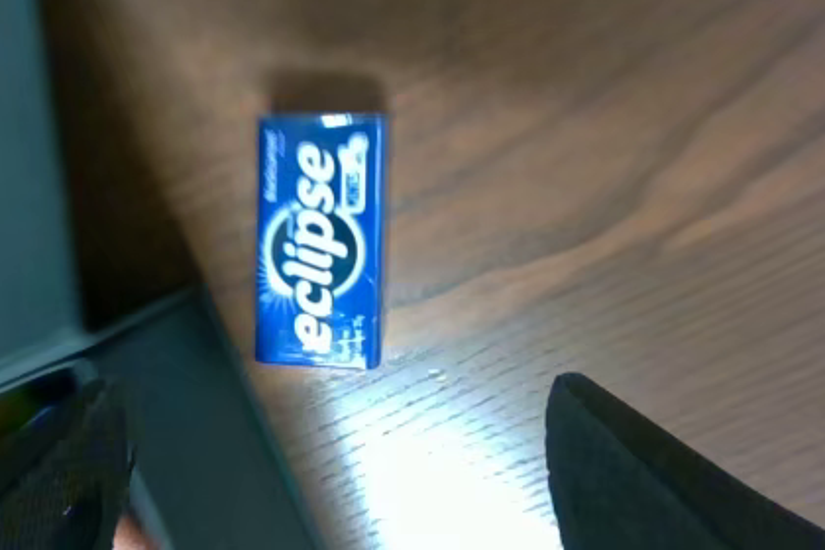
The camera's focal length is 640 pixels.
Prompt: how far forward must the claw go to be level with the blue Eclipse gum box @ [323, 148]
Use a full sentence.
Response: The forward offset of the blue Eclipse gum box @ [323, 148] from the gripper's fingertips along the gripper's axis is 10.7 cm.

